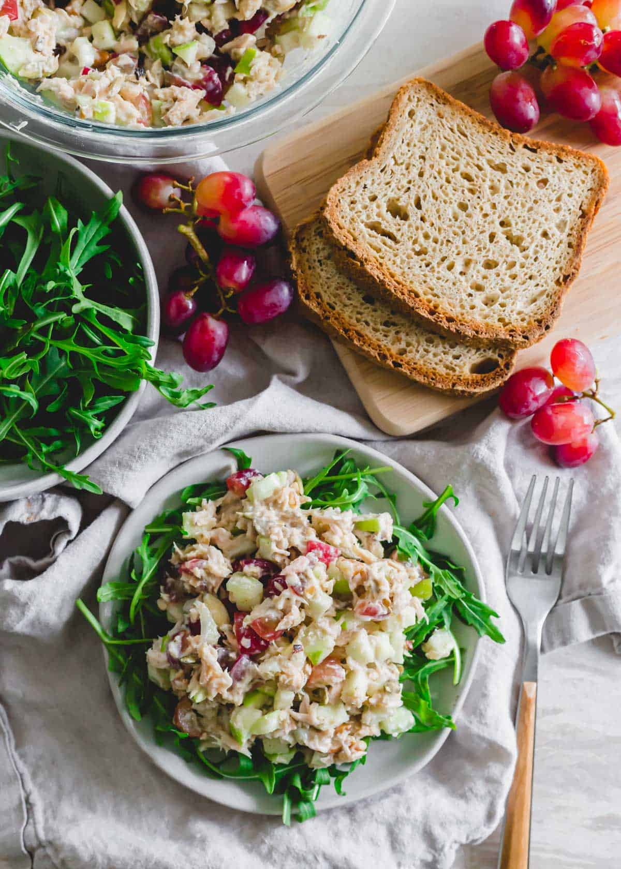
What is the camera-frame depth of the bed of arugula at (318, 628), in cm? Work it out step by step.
Opposite edges: (110, 693), (471, 553)
Real size across the line of sight: about 17.6 cm
Size in the image = sqrt((471 - 110)^2 + (693 - 553)^2) = 387 px
Focal length: about 1440 px
Depth = focal length * real size / size in the image = 1440 * 17.6 / 387 = 65.5 cm
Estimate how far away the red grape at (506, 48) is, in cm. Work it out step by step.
Opposite edges: (506, 20), (506, 71)
Real size across the line of sight: about 2.4 cm
Size in the image = 71 - 20 = 51 px
Depth = focal length * real size / size in the image = 1440 * 2.4 / 51 = 67.8 cm
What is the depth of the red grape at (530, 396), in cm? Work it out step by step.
Opposite edges: (500, 392), (553, 392)
Real size across the line of sight: about 2.5 cm
Size in the image = 553 - 500 = 53 px
Depth = focal length * real size / size in the image = 1440 * 2.5 / 53 = 67.9 cm
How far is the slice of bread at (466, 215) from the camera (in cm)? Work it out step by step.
Opposite edges: (337, 179), (572, 285)
Real size across the line of sight: about 12.4 cm
Size in the image = sqrt((572 - 337)^2 + (285 - 179)^2) = 258 px
Depth = focal length * real size / size in the image = 1440 * 12.4 / 258 = 69.2 cm
